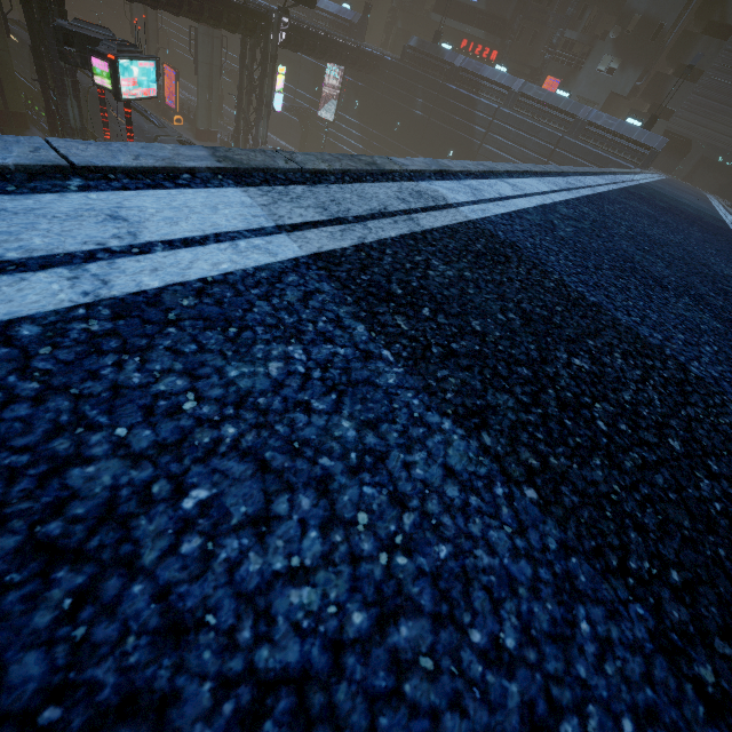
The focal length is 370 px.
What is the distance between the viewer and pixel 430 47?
33.1m

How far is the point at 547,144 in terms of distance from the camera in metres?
29.8

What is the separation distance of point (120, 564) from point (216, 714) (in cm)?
27

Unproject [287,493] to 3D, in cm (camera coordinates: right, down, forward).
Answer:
(-17, 27, 78)

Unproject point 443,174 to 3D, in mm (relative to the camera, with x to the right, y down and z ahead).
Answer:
(780, -1935, 3697)

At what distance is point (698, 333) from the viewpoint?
2465mm

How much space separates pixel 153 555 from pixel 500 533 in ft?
2.40

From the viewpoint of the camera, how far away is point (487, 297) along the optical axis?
5.99 ft

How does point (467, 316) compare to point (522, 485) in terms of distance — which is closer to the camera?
point (522, 485)

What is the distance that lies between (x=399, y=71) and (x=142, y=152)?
42.7 metres

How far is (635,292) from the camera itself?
8.89ft

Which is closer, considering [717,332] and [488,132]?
[717,332]

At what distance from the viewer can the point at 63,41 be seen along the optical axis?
1534cm

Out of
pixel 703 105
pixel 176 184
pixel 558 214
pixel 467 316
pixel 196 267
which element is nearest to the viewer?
pixel 196 267

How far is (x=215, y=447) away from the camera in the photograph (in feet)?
2.65

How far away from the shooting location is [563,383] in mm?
1459

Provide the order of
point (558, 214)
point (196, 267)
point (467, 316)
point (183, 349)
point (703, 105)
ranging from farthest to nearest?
point (703, 105) > point (558, 214) > point (467, 316) > point (196, 267) > point (183, 349)

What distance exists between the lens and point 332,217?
1949 millimetres

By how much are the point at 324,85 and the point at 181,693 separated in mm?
50830

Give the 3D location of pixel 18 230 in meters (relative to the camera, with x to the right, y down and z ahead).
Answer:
(-1.06, -0.41, 1.12)

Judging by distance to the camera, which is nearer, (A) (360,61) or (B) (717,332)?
(B) (717,332)

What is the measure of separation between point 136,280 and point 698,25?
180ft

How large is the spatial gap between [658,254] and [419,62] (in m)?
40.3
